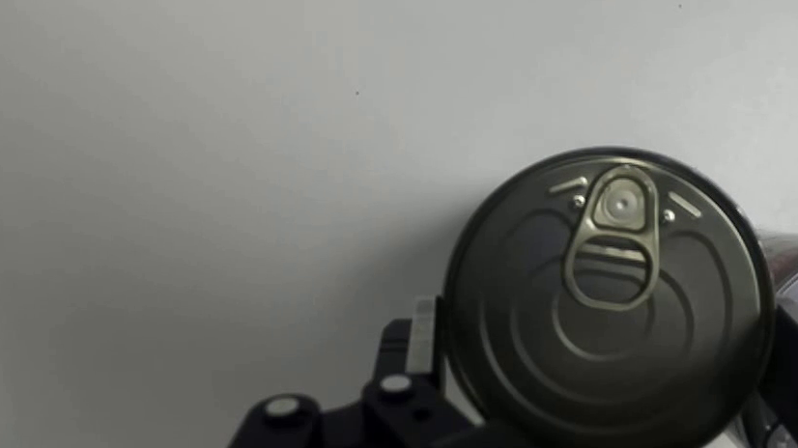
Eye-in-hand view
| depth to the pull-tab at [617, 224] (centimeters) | 15 |
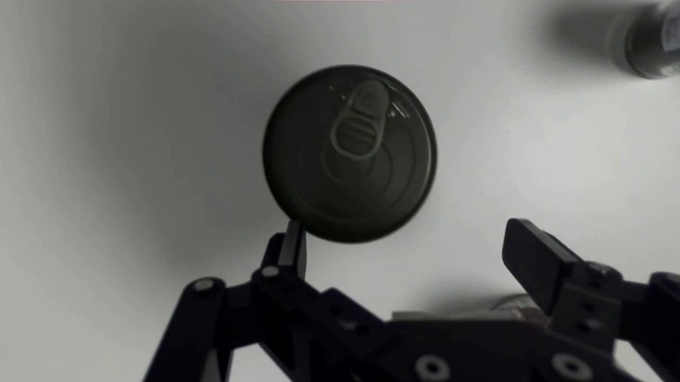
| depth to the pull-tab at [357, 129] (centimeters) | 15 |
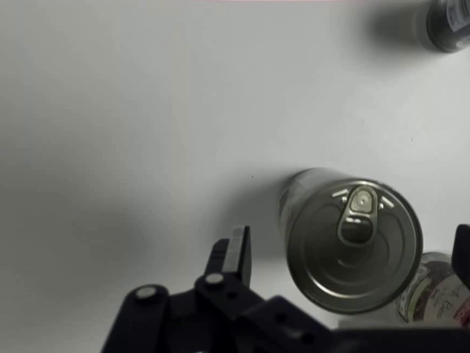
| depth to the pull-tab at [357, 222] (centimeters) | 15 |
